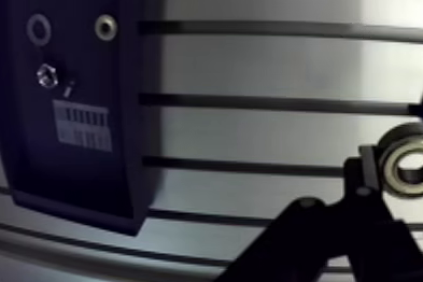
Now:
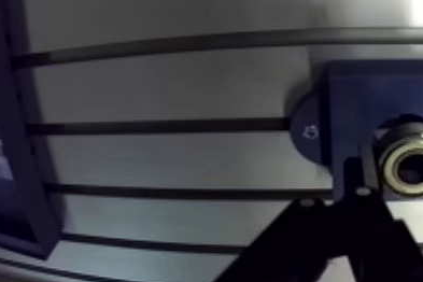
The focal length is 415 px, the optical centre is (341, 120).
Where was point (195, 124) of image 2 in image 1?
[333, 105]
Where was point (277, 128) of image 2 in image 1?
[408, 114]
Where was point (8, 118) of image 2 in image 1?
[128, 85]
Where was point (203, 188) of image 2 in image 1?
[328, 166]
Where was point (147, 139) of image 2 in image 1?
[283, 116]
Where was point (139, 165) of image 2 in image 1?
[266, 141]
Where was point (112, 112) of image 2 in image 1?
[251, 87]
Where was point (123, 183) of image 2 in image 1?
[242, 159]
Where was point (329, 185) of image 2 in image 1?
out of view
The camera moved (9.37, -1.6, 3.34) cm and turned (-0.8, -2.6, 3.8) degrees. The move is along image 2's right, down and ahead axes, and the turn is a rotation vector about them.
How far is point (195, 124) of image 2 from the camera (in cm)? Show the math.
In image 1: (333, 105)
Lens distortion: too large to triangulate
Estimated depth ≈ 23.7 cm
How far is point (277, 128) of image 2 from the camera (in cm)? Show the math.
In image 1: (408, 114)
Lens distortion: small
Corrected for the turn = (408, 114) rotated by (0.8, 2.6, -3.8) degrees = (427, 103)
Shift in x = 427 − 277 = 150 px
Pixels from centre = 427 − 341 = 86 px
Depth = (focal length × move right − pixels from centre × move ahead) / shift = (415 × 9.37 − 86 × 3.34) / 150 = (3888.55 − 287.24) / 150 = 3601.31 / 150 = 24.0 cm
